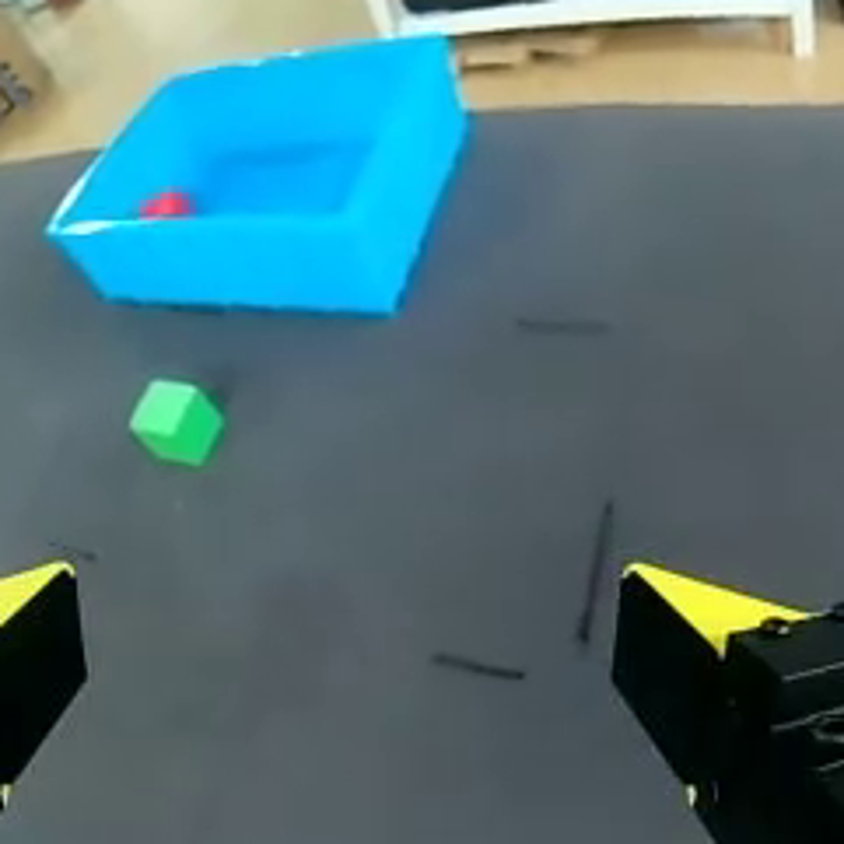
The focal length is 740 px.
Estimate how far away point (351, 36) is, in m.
2.268
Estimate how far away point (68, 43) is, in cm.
340.5
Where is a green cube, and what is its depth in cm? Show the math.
Position in the image: (176, 425)
Opposite edges: (131, 411), (223, 434)
Size in pixels = sqrt((223 - 131)^2 + (434 - 411)^2) = 95 px
Actual size ≈ 4.9 cm
Distance from the camera = focal length * actual size / size in pixels = 740 * 4.9 / 95 = 38.2 cm
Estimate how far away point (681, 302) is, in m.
0.331
